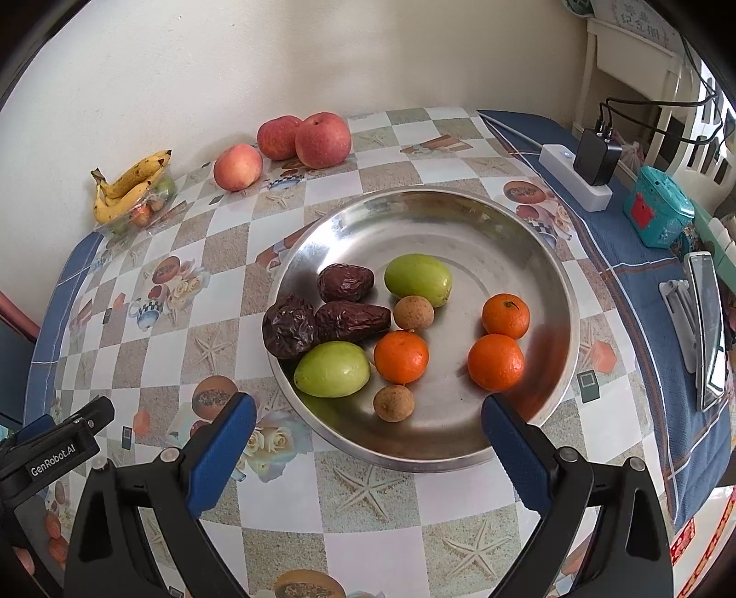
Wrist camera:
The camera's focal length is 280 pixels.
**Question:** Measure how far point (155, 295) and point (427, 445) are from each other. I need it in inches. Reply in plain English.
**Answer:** As the crow flies, point (155, 295) to point (427, 445) is 13.8 inches.

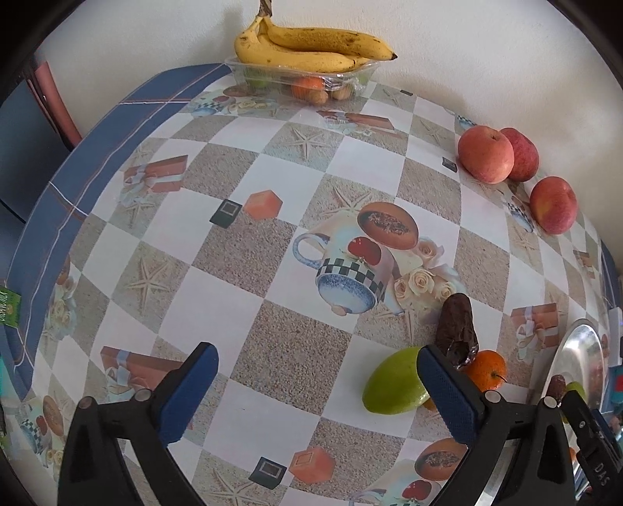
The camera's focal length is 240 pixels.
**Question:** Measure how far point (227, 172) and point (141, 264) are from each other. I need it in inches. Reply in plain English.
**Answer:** As the crow flies, point (227, 172) to point (141, 264) is 4.6 inches.

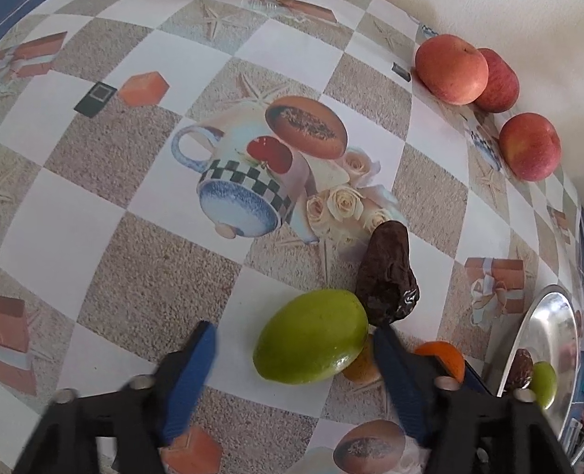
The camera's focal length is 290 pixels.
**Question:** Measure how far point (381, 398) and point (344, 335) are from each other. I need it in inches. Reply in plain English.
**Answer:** As the crow flies, point (381, 398) to point (344, 335) is 2.9 inches.

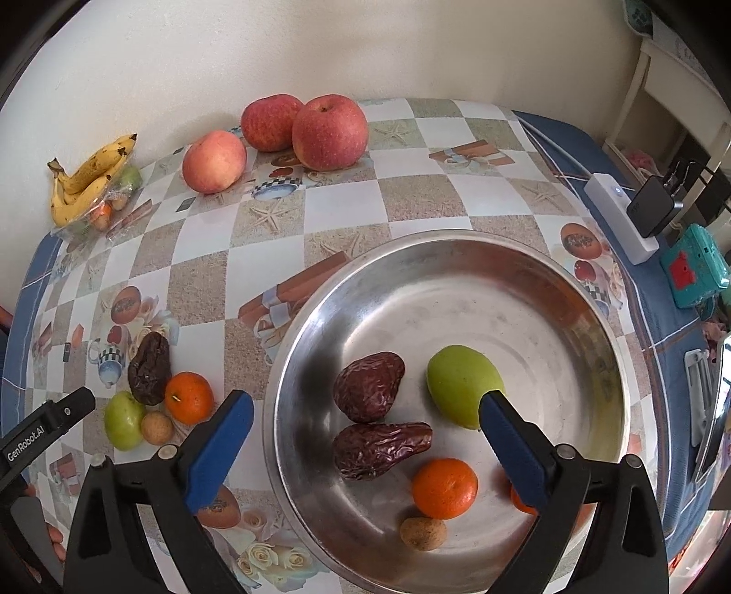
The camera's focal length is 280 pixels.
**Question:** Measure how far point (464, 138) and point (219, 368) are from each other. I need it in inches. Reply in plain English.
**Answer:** As the crow flies, point (464, 138) to point (219, 368) is 13.9 inches.

